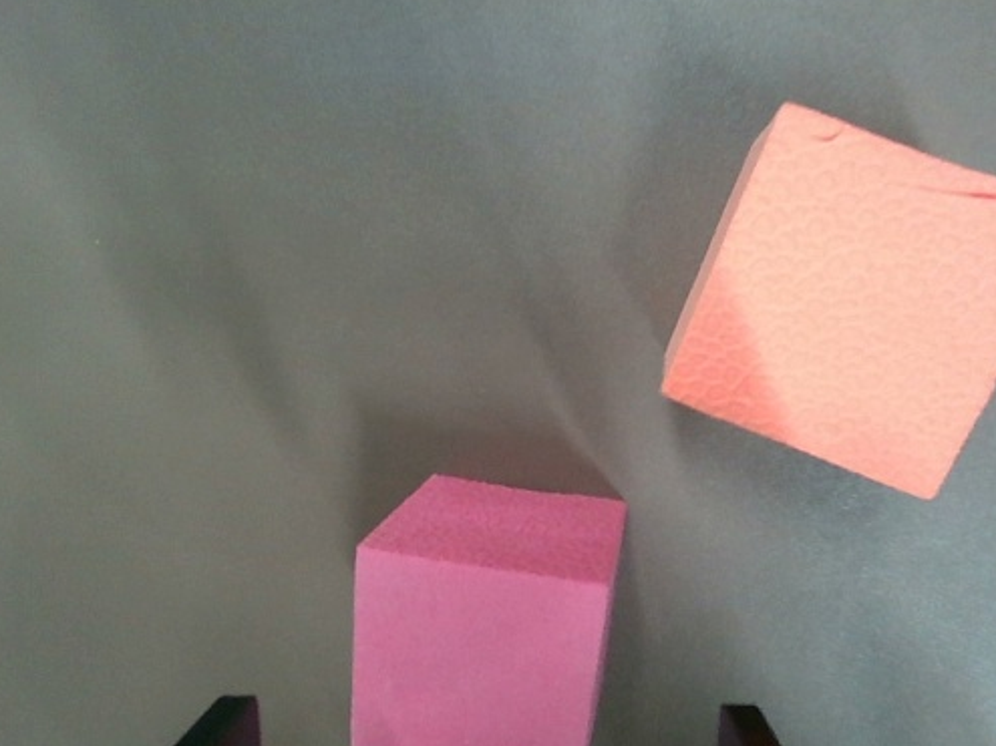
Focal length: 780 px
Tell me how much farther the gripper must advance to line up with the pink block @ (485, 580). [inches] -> 0.8in along the approach axis.
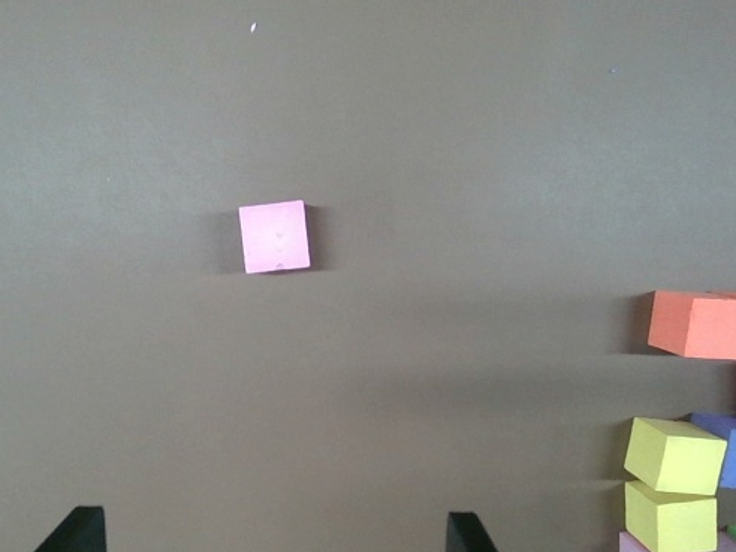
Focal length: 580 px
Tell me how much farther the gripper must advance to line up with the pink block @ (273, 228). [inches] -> 15.1in along the approach axis.
